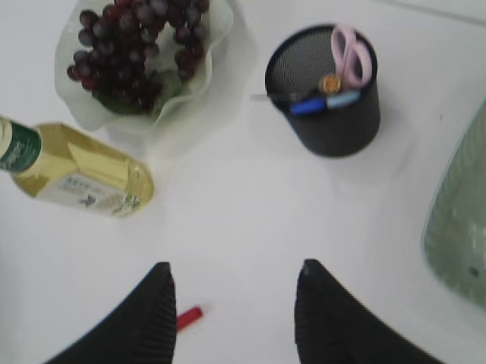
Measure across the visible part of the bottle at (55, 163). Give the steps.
True size ~ 6.7 cm
Endpoints: (47, 200), (65, 124)
Size in pixels = sqrt((65 - 47)**2 + (200 - 124)**2) = 78 px
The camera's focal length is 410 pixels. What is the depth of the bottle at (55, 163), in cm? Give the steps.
Distance from the camera = focal length * true size / size in pixels = 410 * 6.7 / 78 = 35.2 cm
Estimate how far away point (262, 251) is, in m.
0.390
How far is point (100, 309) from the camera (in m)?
0.440
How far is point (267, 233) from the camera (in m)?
0.393
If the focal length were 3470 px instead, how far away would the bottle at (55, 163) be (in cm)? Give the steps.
Distance from the camera = focal length * true size / size in pixels = 3470 * 6.7 / 78 = 298.1 cm
